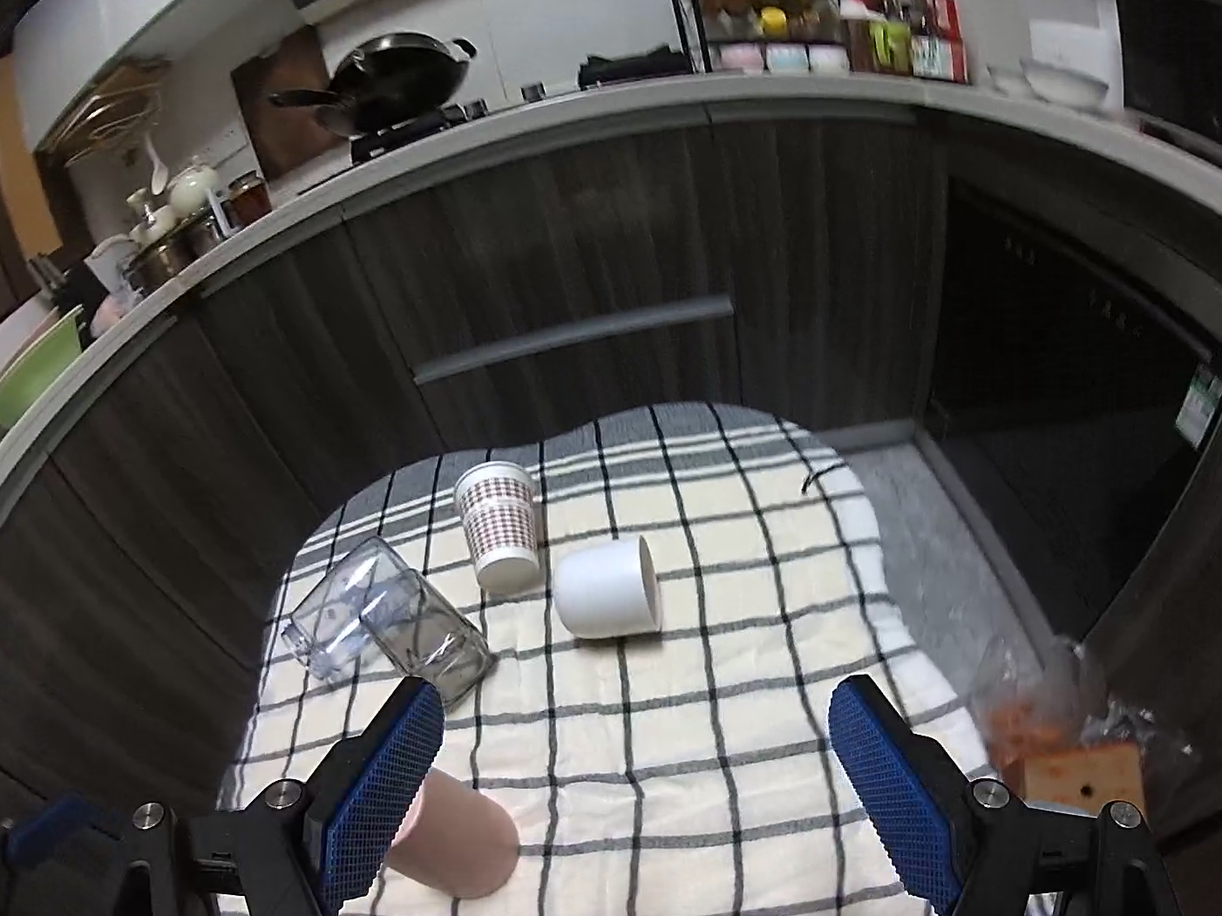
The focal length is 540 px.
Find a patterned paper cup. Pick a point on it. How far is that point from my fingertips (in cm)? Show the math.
Where the fingertips would meet: pixel (640, 686), depth ≈ 12.9 cm
Patterned paper cup: pixel (494, 498), depth ≈ 42.9 cm
Forward = object depth − fingertip depth = 42.9 − 12.9 = 30.0 cm
Right of the fingertips ≈ -11.7 cm
Down from the fingertips ≈ -6.9 cm
Total distance = √(forward² + right² + down²) = √(30.0² + (-11.7)² + (-6.9)²) = 32.9 cm
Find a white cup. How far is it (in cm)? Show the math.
Location: (606, 589)
Edge pixels: (598, 546), (613, 637)
Apparent size = √((613 − 598)² + (637 − 546)²) = 92 px
Real size ≈ 6.4 cm
Depth = focal length × real size ÷ apparent size = 540 × 6.4 ÷ 92 = 37.6 cm
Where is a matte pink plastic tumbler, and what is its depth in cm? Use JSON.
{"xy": [455, 840], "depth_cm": 23.9}
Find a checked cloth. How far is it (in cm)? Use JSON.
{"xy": [702, 899], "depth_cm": 25.7}
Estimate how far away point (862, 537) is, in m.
0.410
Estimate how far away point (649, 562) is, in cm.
40.2
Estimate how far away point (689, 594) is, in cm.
40.8
